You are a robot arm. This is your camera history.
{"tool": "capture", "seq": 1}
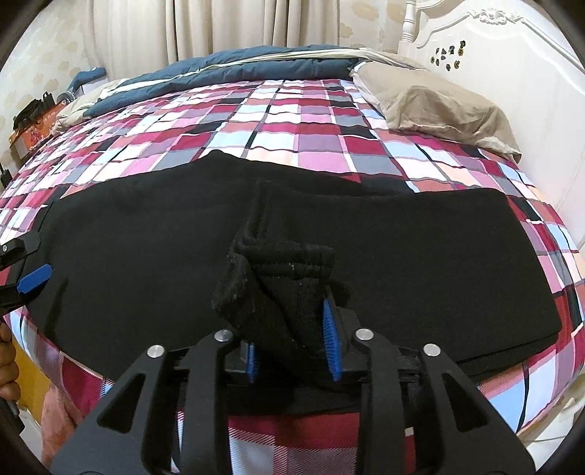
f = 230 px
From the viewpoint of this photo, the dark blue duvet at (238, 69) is 649 mm away.
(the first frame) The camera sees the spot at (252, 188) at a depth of 193 mm.
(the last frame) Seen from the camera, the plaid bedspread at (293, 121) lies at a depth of 381 mm.
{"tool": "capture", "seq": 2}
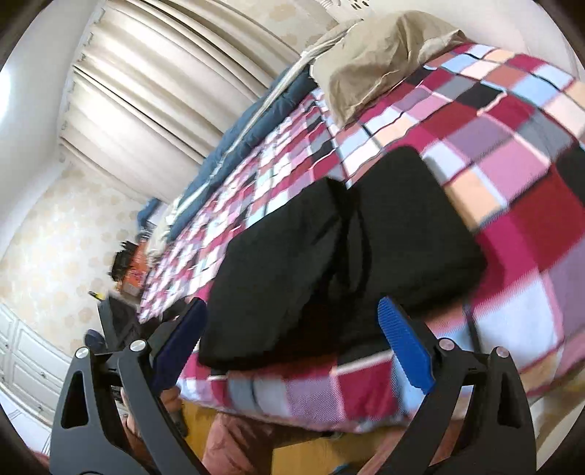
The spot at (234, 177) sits 923 mm from the camera.
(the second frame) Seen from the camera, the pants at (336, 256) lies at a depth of 201 mm.
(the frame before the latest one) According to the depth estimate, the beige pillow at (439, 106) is 325 mm from the camera.
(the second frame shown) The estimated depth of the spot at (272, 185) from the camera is 559 mm.
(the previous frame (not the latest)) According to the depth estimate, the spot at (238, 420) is 93 mm from the camera.
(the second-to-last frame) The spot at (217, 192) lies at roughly 195 mm from the camera.
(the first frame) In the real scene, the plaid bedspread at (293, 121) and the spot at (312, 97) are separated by 194 mm, point to point.
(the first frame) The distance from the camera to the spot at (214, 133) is 337 mm.
